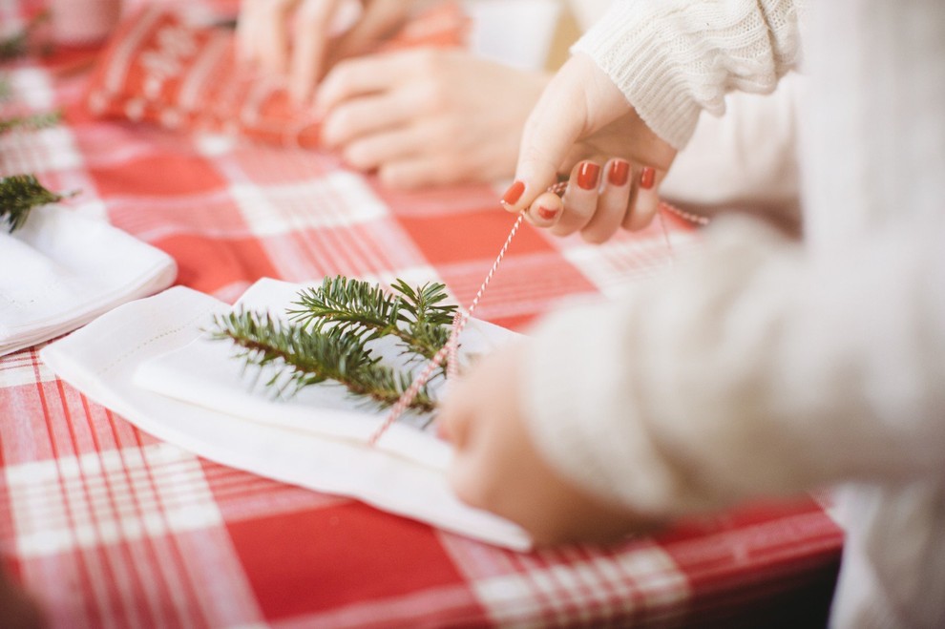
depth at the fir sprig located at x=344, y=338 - 0.667 metres
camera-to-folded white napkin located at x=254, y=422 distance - 0.647 metres
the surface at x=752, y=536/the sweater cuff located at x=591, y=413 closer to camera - The sweater cuff located at x=591, y=413
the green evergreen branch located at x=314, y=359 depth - 0.643 metres
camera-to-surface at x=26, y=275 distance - 0.732 metres
